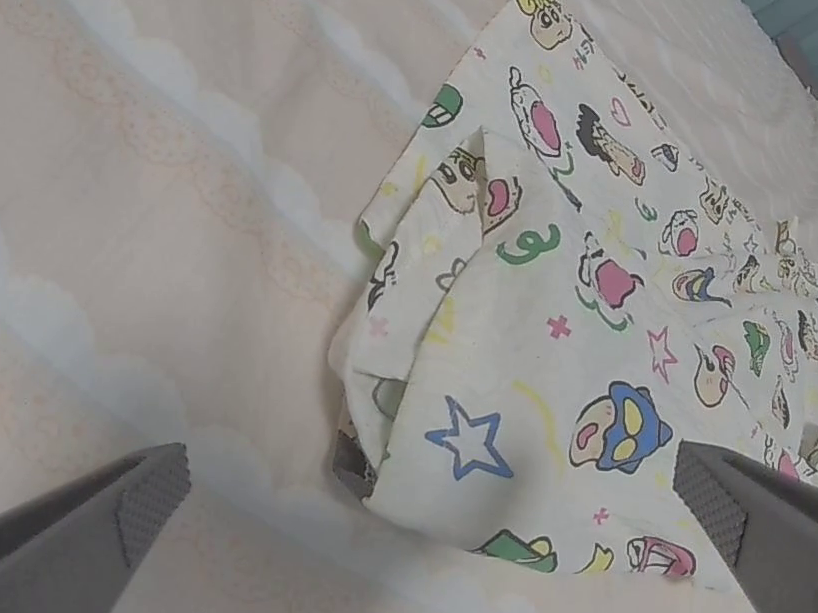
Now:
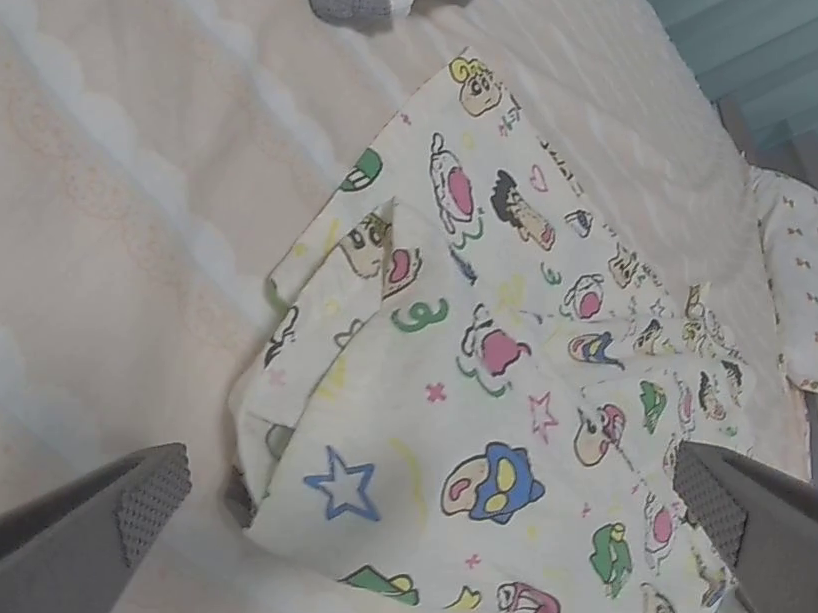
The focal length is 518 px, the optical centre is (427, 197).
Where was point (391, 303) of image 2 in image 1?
[494, 237]
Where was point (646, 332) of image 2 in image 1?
[744, 268]
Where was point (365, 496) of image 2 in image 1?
[493, 450]
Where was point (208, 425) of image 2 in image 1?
[307, 386]
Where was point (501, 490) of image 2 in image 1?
[629, 434]
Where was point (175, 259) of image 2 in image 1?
[253, 205]
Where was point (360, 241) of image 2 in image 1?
[451, 175]
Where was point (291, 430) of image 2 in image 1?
[402, 383]
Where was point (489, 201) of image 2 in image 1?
[575, 135]
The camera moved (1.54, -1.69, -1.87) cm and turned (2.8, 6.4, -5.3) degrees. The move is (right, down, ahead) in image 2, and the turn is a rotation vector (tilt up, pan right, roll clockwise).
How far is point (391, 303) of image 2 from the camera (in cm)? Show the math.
Match in image 1: (494, 237)
Lens distortion: small
With the camera's turn undone = (494, 237) rotated by (-2.8, -6.4, 5.3) degrees = (431, 266)
Shift in x = 431 - 391 = 40 px
Pixels from centre = 431 - 427 = 4 px
Depth = (focal length * move right - pixels from centre * move ahead) / shift = (518 * 1.54 - 4 * (-1.87)) / 40 = (797.72 - (-7.48)) / 40 = 805.2 / 40 = 20.1 cm
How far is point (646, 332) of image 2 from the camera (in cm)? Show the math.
Match in image 1: (744, 268)
Lens distortion: too large to triangulate
Depth by eye ≈ 39.7 cm
